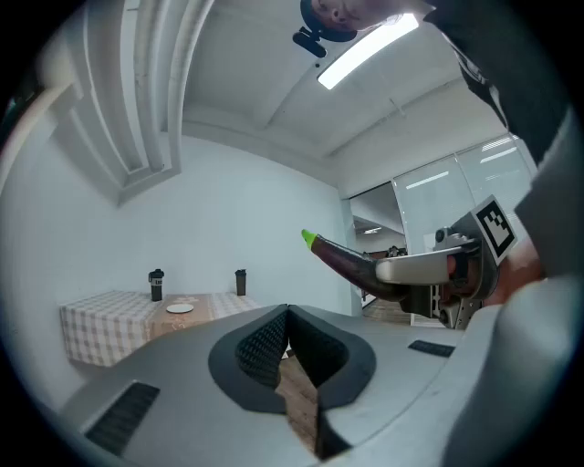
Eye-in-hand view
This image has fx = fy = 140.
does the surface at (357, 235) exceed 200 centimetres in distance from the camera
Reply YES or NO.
YES

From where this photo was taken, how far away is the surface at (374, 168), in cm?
Depth: 253.5 centimetres.

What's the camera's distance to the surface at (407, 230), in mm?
About 1964 millimetres.

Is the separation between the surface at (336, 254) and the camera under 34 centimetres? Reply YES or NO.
YES

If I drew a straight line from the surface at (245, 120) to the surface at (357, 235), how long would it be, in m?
I get 3.137 metres.

